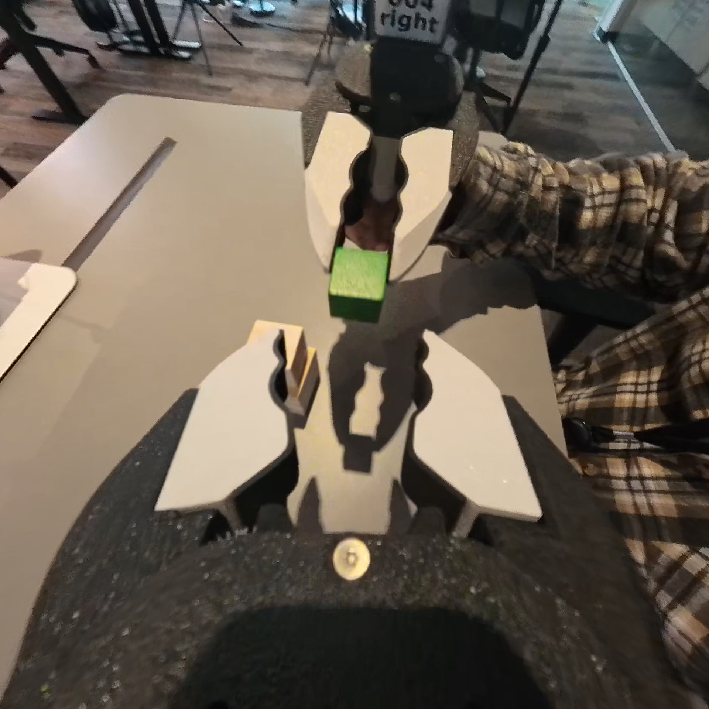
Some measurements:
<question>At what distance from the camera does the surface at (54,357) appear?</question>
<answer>It's 31.6 cm away.</answer>
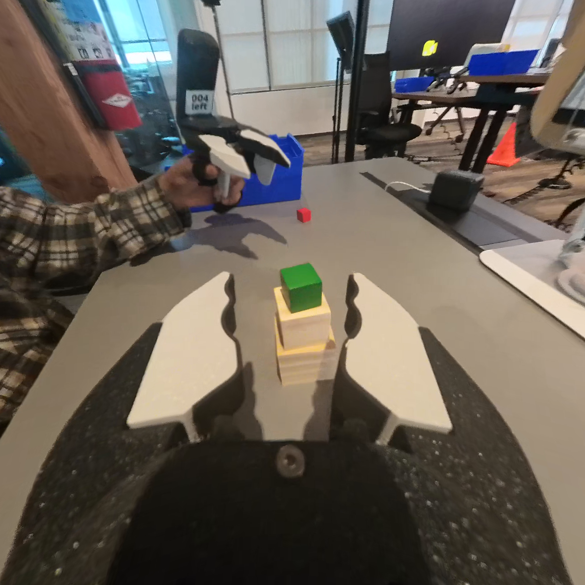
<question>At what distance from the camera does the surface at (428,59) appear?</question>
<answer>It's 328.2 cm away.</answer>
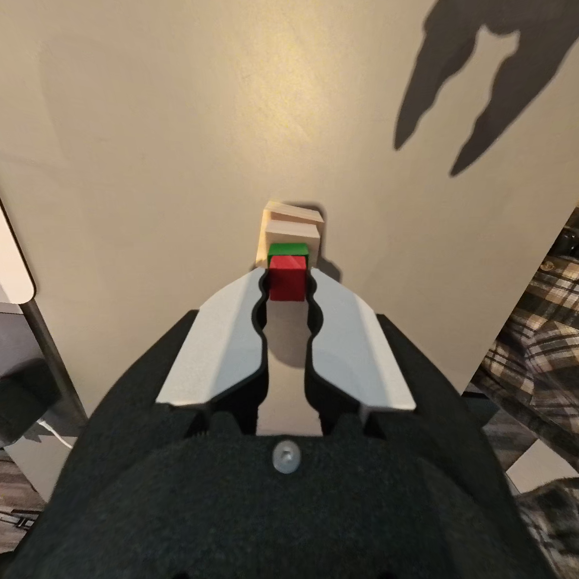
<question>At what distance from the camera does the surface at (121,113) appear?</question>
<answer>It's 20.8 cm away.</answer>
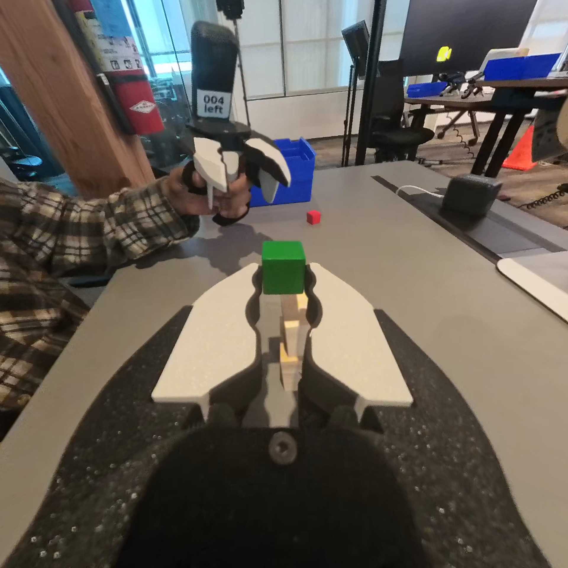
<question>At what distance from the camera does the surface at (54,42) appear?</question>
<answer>It's 52.2 cm away.</answer>
